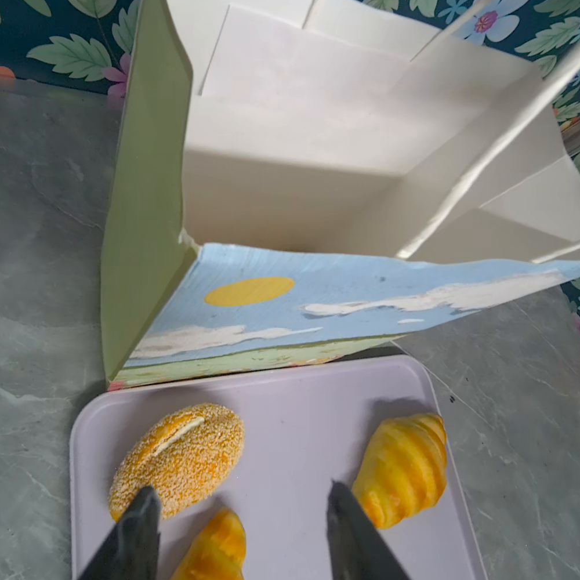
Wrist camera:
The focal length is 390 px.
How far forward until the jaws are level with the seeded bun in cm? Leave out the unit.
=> 13.9
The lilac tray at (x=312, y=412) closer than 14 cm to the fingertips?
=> no
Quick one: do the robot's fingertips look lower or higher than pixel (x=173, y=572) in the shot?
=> higher
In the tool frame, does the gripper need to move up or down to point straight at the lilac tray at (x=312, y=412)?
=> down
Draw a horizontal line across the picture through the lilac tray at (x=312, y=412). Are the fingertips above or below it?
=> below
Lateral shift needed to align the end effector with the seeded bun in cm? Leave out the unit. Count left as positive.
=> 4.1
